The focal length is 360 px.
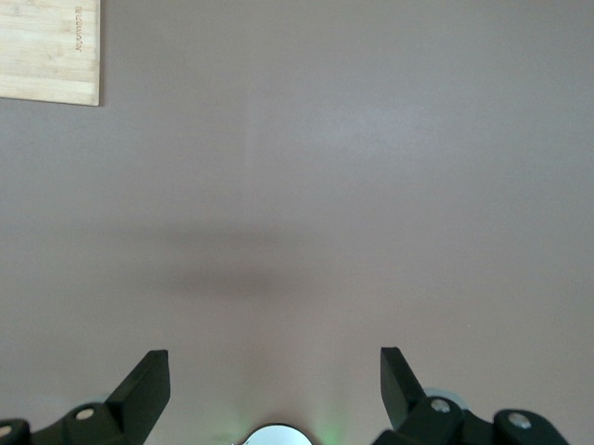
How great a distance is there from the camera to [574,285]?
64.0 centimetres

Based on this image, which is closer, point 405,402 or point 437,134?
point 405,402

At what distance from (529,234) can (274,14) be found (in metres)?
0.580

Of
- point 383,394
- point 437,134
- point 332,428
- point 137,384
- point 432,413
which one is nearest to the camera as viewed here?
point 432,413

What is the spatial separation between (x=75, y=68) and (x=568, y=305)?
0.966m

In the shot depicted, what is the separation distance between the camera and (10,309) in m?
0.686

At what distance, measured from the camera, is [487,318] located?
0.656 meters

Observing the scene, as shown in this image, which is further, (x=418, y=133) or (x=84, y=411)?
(x=418, y=133)

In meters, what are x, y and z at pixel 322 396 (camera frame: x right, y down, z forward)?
(0.045, 0.334, 0.691)

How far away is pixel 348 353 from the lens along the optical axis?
26.61 inches

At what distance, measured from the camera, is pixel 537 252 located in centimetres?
63.4

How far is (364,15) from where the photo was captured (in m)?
0.586

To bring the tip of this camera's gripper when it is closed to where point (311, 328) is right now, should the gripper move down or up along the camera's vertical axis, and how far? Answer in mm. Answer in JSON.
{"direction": "down", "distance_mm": 136}

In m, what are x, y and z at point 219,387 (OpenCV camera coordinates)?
(-0.156, 0.320, 0.696)

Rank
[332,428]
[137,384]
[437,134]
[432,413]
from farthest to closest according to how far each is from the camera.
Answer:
[332,428] > [437,134] > [137,384] > [432,413]

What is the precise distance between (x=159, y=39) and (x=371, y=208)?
464mm

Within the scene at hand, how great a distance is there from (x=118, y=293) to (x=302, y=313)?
0.349m

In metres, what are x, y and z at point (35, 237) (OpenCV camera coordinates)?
(-0.491, 0.026, 0.663)

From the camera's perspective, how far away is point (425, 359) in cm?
67.2

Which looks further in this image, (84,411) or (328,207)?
(328,207)

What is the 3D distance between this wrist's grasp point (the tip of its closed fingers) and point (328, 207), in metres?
0.484

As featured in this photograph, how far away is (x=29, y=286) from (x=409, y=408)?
0.791 m

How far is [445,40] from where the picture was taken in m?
0.587

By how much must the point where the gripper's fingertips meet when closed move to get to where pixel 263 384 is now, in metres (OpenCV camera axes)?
(-0.059, 0.251, 0.528)

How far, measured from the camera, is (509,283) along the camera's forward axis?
0.644 meters

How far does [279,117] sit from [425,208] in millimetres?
299

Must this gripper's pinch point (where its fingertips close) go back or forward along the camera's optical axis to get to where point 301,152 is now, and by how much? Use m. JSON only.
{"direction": "forward", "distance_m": 0.460}
